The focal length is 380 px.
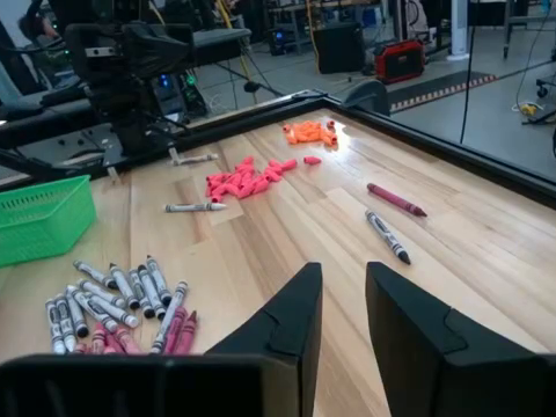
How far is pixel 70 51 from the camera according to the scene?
47.0 centimetres

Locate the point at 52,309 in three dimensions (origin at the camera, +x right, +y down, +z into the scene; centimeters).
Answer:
(-20.7, 9.4, 36.4)

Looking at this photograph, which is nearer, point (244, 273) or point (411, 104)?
point (244, 273)

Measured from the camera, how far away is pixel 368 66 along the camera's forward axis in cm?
452.0

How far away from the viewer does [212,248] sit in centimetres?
40.7

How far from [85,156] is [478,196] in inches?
29.71

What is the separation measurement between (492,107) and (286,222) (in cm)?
307.5

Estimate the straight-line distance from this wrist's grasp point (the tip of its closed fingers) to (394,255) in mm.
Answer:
239

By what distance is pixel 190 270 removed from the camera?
1.249ft

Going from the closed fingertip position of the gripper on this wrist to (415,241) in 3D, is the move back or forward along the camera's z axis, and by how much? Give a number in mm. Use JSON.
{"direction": "forward", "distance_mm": 231}

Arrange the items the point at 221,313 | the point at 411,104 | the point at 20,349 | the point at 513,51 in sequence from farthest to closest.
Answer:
the point at 513,51
the point at 411,104
the point at 20,349
the point at 221,313

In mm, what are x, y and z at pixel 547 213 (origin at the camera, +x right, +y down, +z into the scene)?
(251, 5, 326)

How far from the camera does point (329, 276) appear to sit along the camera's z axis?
32.5 centimetres

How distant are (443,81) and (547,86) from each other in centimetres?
104.3

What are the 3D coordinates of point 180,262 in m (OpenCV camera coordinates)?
(-0.100, 0.056, 0.397)

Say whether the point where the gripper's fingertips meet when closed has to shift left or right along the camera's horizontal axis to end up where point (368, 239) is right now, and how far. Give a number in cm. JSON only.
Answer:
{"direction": "right", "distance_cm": 6.8}

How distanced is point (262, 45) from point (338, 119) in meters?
5.57

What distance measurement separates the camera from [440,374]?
0.06 m

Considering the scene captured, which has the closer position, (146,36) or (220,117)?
(146,36)

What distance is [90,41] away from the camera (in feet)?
1.56

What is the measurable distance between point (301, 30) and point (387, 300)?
5.78 m

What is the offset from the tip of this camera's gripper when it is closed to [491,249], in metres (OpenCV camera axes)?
(0.163, 0.016, 0.197)

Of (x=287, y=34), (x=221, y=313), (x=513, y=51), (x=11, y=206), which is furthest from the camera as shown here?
(x=287, y=34)

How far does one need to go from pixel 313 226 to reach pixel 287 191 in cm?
9.5

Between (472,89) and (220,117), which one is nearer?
(220,117)

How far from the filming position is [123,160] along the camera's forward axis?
0.67m

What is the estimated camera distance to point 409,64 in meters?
3.92
